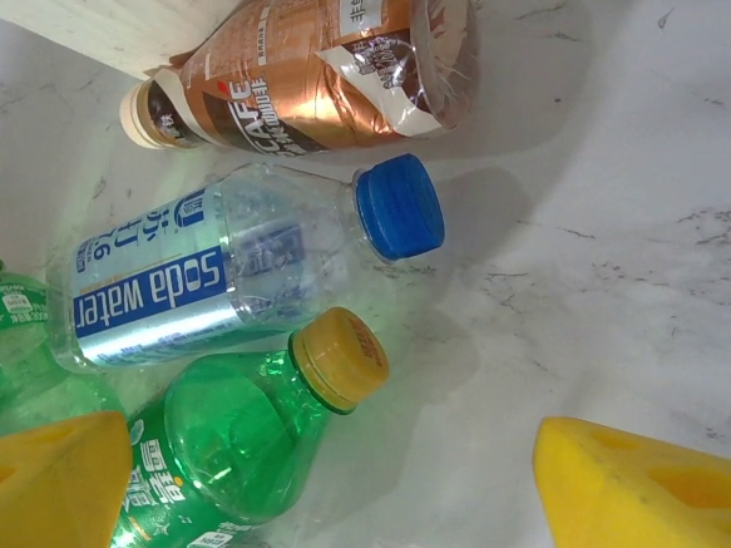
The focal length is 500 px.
The position of the green bottle near (225, 447), relative to the blue cap near (398, 200) in the camera's left/right, up/down and forward/back directions, is 0.054 meters to the left, 0.077 meters down and 0.003 meters forward.
direction to move the yellow cap near (339, 356) to reach the green bottle, left or right: left
In this shot, the vertical image direction of the yellow cap near (339, 356) with respect to the green bottle is up.
